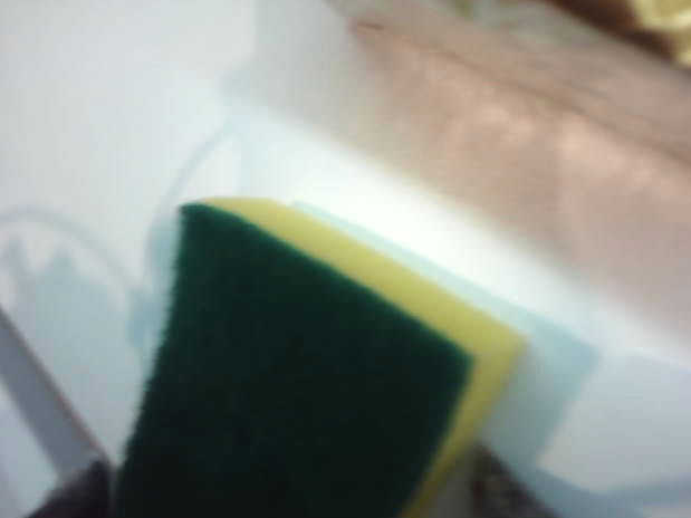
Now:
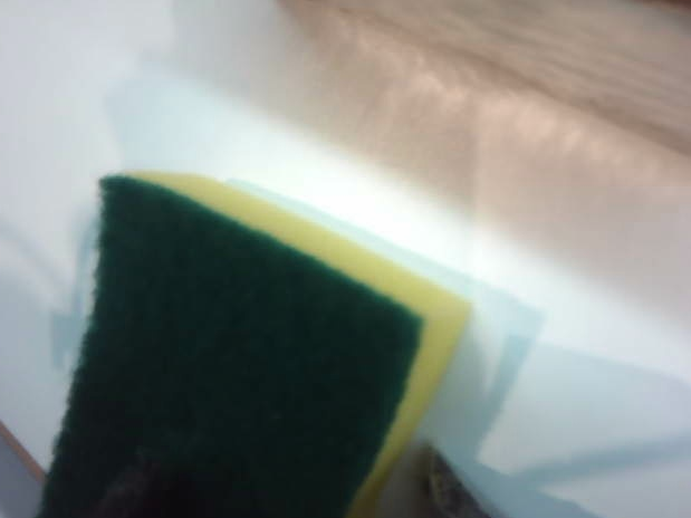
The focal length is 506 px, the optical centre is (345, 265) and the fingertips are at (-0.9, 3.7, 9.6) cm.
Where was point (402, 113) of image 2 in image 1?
[467, 142]
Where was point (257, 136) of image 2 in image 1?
[321, 165]
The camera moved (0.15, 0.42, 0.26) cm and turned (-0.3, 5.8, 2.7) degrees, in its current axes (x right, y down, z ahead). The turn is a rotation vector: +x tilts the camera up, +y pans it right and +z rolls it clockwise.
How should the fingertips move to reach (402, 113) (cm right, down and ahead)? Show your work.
Same point in image 1: (467, 142)
Lens distortion: small
With the camera's turn undone = (467, 142) rotated by (0.3, -5.8, -2.7) degrees = (408, 137)
Disparity in y = 137 - 113 = 24 px
Pixels from centre = 137 - 265 = -128 px
Depth = (focal length × move down - pixels from centre × move ahead) / disparity = (506 × 0.42 - (-128) × 0.26) / 24 = (212.52 - (-33.28)) / 24 = 245.8 / 24 = 10.2 cm
Right of the camera = (x - centre x) × depth / focal length = (402 - 345) × 10.2 / 506 = 1.1 cm
Down from the camera = (y - centre y) × depth / focal length = (113 - 265) × 10.2 / 506 = -3.1 cm
From the fingertips = (right, down, depth) - fingertips = (1.1, -3.1, 10.2) - (-0.9, 3.7, 9.6) = (2.0, -6.8, 0.6) cm
Between the fingers? no
